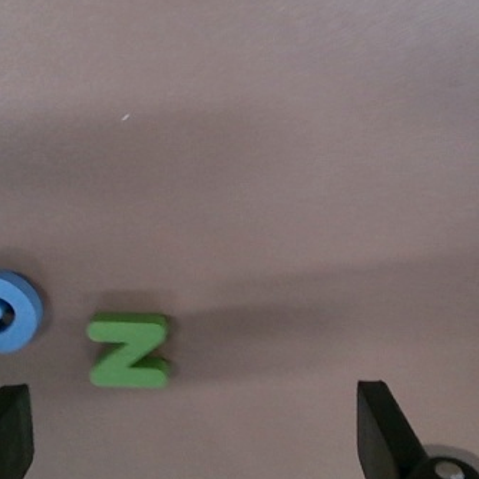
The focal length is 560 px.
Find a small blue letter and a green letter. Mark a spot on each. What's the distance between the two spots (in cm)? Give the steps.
Small blue letter: pixel (0, 313), depth ≈ 22.5 cm
Green letter: pixel (123, 366), depth ≈ 22.8 cm
Difference across the image ≈ 5.4 cm
Depth difference = 22.8 − 22.5 = 0.3 cm
Distance = √(difference across the image² + depth difference²) = √(5.4² + 0.3²) = 5.4 cm
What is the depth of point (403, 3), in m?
0.200
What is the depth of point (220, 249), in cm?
22.3
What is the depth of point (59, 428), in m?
0.245
